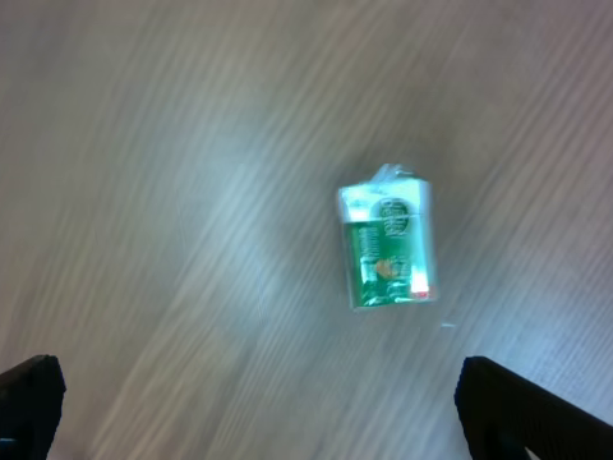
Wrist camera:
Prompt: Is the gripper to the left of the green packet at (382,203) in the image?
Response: Yes

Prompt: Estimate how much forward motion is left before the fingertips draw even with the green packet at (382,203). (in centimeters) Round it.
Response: 19

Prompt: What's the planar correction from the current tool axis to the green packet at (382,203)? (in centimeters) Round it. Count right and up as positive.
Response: (9, -3)

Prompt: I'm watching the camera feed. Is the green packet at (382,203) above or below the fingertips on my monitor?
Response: Above

